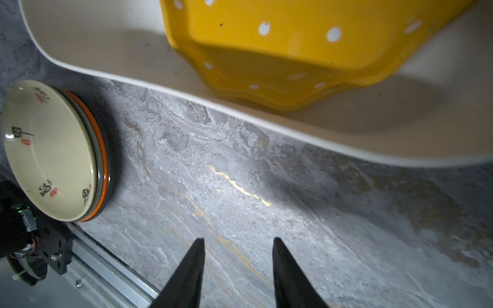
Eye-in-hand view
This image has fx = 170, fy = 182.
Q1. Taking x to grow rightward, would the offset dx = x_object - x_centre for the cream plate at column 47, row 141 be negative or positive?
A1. negative

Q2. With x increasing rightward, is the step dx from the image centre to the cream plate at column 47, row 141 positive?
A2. no

